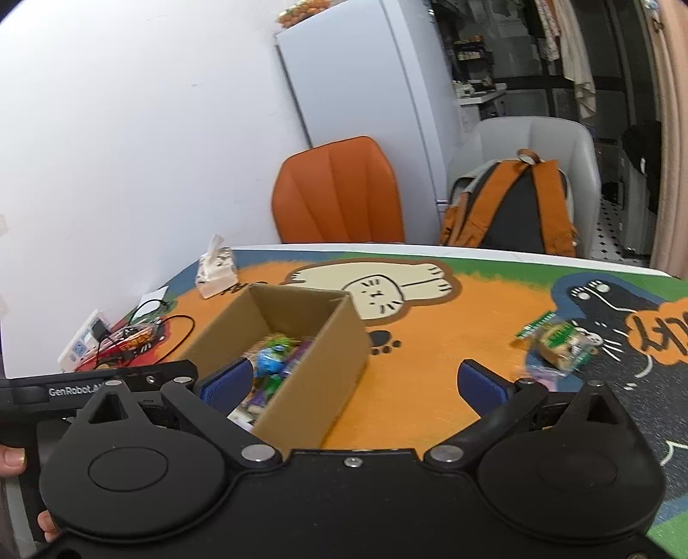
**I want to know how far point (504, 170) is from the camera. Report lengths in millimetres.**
723 millimetres.

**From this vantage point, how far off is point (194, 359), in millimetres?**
322 millimetres.

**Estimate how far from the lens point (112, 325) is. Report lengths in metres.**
0.70 metres.

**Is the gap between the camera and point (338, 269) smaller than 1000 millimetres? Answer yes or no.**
Yes.

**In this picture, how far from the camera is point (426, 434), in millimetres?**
271 millimetres.

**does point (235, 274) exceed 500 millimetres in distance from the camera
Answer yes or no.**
Yes.

